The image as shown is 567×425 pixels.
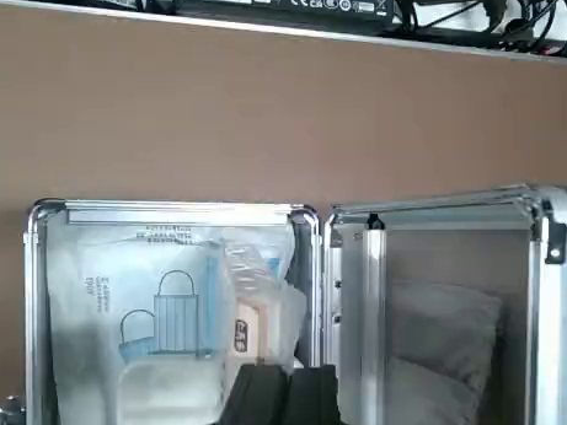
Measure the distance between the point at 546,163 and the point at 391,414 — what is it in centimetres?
34.4

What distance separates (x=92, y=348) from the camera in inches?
11.06

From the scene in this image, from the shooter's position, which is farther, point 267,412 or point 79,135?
point 79,135

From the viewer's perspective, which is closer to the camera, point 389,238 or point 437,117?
point 389,238

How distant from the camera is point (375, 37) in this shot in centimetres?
43.7

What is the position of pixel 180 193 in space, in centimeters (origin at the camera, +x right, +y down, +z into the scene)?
(-8.2, -1.5, 38.8)

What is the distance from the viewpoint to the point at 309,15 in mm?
402

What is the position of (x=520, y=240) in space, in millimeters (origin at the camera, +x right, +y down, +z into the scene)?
(95, 11, 184)

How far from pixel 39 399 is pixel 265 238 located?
0.152 meters

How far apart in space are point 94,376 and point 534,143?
45.0cm

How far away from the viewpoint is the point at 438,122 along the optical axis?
44.9 centimetres

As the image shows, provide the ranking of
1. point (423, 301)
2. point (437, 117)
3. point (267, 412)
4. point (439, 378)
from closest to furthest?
point (267, 412)
point (439, 378)
point (423, 301)
point (437, 117)

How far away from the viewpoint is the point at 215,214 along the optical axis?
281 millimetres

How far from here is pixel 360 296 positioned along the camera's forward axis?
0.286 metres

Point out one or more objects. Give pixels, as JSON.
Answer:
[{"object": "packet", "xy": [262, 294]}]

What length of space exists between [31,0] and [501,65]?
0.414 meters

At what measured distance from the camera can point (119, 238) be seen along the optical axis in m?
0.280

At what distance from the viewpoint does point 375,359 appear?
282 millimetres
